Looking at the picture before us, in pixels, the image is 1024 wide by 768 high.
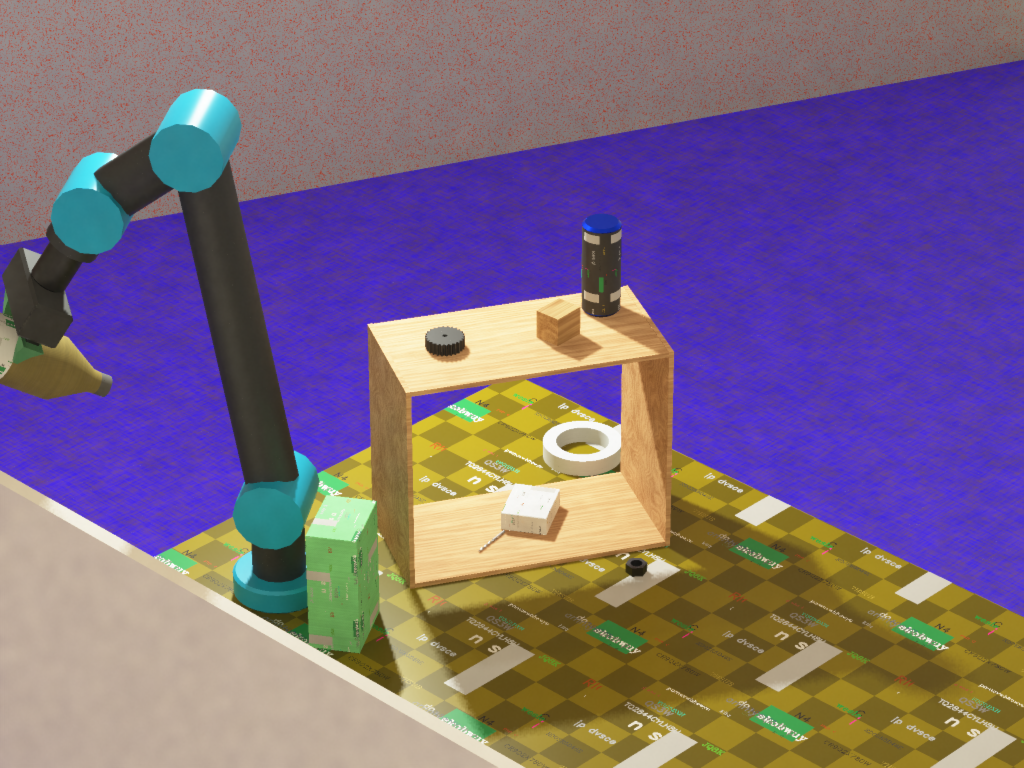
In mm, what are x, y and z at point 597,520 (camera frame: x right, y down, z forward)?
(118, 188, 5075)

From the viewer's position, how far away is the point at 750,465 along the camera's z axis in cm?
669.2

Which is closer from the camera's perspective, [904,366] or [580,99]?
[904,366]

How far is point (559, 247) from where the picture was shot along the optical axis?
7.437 m

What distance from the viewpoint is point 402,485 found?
16.044 ft

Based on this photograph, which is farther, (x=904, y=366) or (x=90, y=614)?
(x=904, y=366)

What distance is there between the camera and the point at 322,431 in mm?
6803

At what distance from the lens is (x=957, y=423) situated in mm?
6820

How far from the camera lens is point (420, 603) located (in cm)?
490.8

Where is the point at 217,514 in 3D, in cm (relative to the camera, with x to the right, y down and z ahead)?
(-52.4, 23.2, 655.2)

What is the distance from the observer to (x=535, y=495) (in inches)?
200.06

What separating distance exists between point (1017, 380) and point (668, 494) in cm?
211.1

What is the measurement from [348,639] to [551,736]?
0.325 m

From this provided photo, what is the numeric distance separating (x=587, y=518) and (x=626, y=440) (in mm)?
133

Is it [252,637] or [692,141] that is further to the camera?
[692,141]

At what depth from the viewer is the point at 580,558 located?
16.399 ft

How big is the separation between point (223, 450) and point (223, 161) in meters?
2.217
